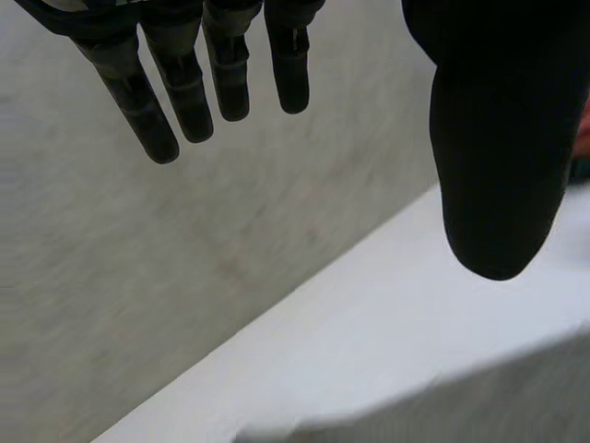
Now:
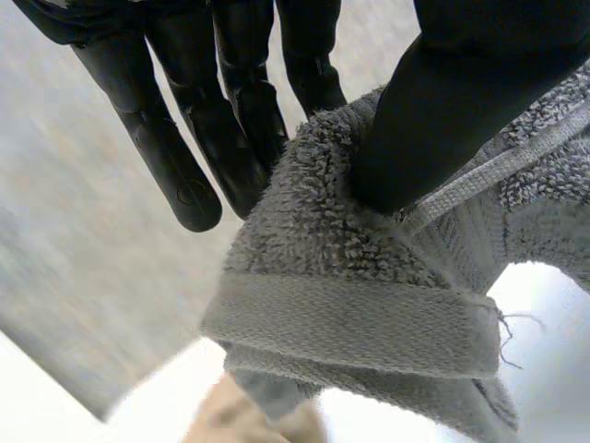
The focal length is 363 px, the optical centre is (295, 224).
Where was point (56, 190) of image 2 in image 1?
out of view
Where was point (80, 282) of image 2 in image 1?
out of view
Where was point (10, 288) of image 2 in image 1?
out of view
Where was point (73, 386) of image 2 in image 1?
out of view
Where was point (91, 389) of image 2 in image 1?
out of view
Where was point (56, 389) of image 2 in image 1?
out of view
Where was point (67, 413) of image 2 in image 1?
out of view
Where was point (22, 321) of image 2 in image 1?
out of view
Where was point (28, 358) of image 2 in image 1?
out of view
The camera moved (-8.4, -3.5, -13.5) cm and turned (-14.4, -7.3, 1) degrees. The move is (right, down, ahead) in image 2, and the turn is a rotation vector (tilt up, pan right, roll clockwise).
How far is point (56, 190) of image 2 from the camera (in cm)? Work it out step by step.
Match in image 1: out of view, so can't triangulate
Depth by eye ≈ 61.3 cm
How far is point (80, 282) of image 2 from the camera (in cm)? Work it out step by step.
Match in image 1: out of view, so can't triangulate
Depth by eye ≈ 64.9 cm
